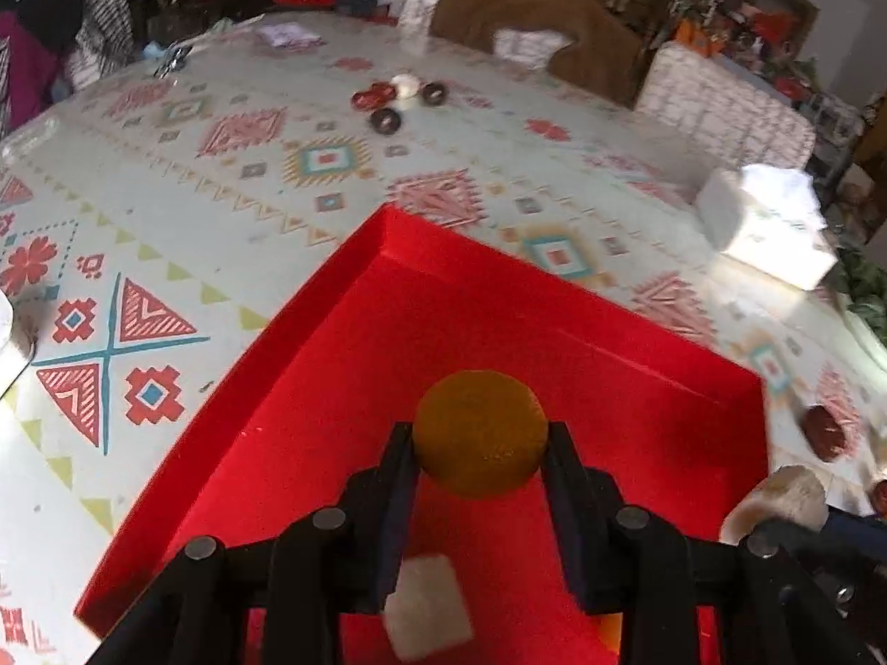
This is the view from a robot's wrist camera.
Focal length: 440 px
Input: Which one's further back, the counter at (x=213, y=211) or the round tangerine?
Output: My answer is the counter.
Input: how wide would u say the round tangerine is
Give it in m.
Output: Best guess: 0.035 meters.
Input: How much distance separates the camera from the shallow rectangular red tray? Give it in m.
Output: It's 0.226 meters away.
